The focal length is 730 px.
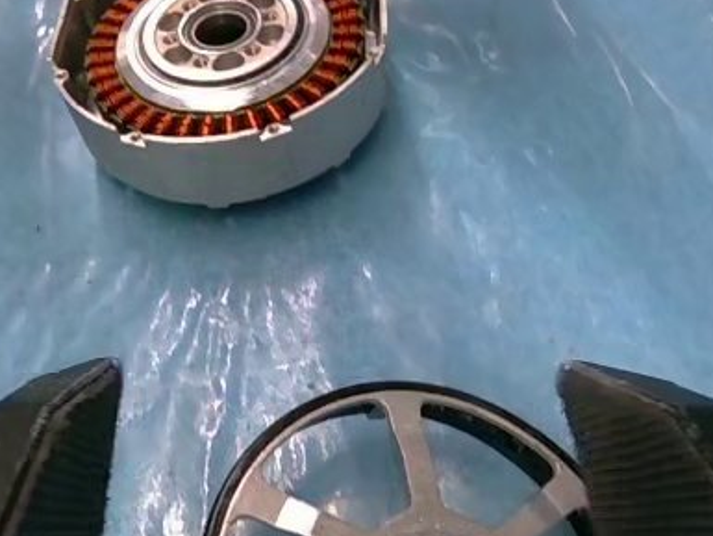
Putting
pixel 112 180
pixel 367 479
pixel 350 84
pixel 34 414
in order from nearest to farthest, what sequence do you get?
pixel 34 414 < pixel 367 479 < pixel 350 84 < pixel 112 180

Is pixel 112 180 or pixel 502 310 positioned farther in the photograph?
pixel 112 180

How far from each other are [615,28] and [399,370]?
0.131 metres

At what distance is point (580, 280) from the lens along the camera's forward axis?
0.190 metres

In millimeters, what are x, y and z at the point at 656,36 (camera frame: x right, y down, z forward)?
(88, -68, 233)

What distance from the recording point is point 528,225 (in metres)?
0.199

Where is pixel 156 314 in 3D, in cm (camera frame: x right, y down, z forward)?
(-5.2, 1.2, 18.9)

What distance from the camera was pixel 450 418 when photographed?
15.5 centimetres

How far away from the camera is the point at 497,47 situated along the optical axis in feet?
0.767

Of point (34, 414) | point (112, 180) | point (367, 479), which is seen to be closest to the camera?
point (34, 414)

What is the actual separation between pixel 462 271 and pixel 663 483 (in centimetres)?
11.3

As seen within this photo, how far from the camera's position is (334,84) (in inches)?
7.53

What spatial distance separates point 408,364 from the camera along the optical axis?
7.02 inches

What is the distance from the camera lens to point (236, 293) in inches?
7.54

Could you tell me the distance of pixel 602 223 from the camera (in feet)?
0.650

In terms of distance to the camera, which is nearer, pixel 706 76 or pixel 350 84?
pixel 350 84

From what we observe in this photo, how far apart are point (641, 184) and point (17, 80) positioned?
7.79 inches

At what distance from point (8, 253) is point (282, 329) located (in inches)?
3.40

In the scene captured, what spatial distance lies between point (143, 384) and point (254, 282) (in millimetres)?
39

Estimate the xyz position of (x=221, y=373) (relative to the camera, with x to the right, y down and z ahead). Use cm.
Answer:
(-3.3, 2.7, 17.9)

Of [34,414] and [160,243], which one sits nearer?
[34,414]

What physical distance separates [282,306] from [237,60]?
2.65 inches

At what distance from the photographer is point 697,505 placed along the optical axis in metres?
0.075
